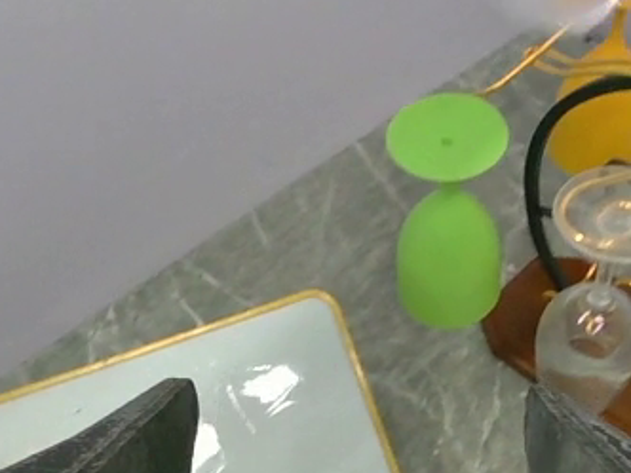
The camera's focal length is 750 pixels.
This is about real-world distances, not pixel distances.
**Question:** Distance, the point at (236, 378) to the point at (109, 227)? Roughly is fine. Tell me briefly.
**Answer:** Around 24 cm, point to point.

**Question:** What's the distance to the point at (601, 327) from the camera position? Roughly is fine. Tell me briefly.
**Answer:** Roughly 45 cm.

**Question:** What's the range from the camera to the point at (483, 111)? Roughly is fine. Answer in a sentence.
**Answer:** That's 48 cm.

